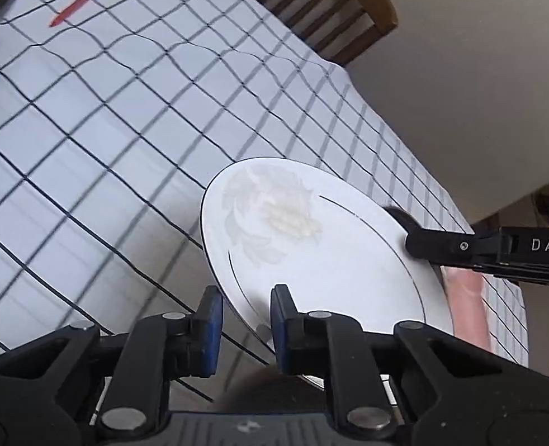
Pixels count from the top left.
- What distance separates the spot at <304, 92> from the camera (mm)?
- 499 mm
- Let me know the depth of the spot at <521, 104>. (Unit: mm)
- 1094 mm
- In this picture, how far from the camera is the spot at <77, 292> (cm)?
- 24 cm
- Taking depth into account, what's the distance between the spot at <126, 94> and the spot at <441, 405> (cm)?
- 33 cm
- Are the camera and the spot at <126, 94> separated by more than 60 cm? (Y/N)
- N
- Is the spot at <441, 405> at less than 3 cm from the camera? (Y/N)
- N
